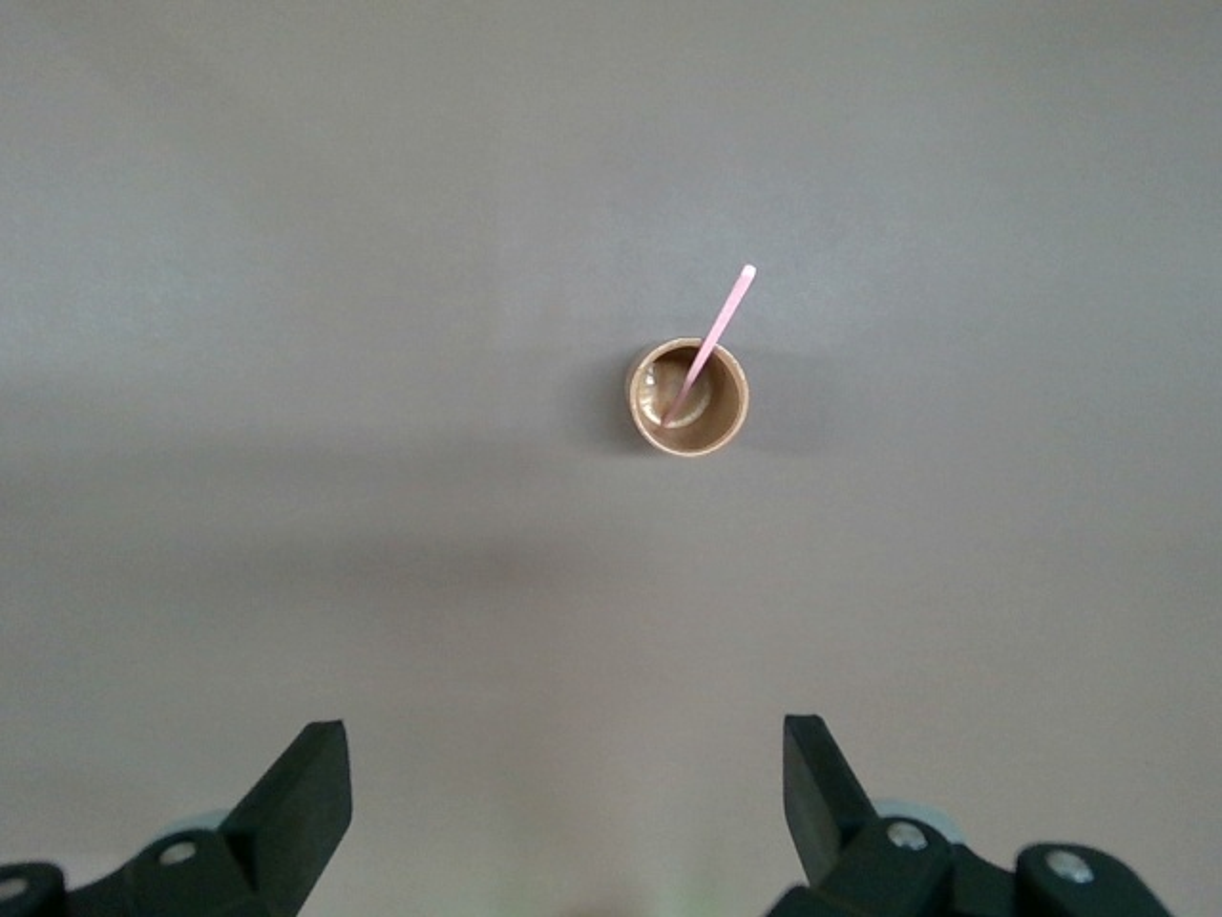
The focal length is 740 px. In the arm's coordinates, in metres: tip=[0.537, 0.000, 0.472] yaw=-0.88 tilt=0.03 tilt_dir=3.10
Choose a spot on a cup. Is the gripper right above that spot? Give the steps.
Cup: at (711, 415)
Where the gripper would land: (608, 454)
Offset right in the image ≈ 0.083 m
Offset up in the image ≈ 0.036 m
Image right, in the arm's axes = (cos(yaw), sin(yaw)) = (cos(-0.88), sin(-0.88)) = (0.637, -0.771)
Image up, in the arm's axes = (-sin(yaw), cos(yaw)) = (0.771, 0.637)
Move = offset right × image right + offset up × image up = 0.083 × (0.637, -0.771) + 0.036 × (0.771, 0.637) = (0.081, -0.041) m
Goal = tip + move = (0.537, 0.000) + (0.081, -0.041) = (0.618, -0.041) m
Length of the move = √(0.081² + (-0.041)²) = 0.091 m
Lined up (within 0.02 m)? 0.091 ≥ 0.02, so no
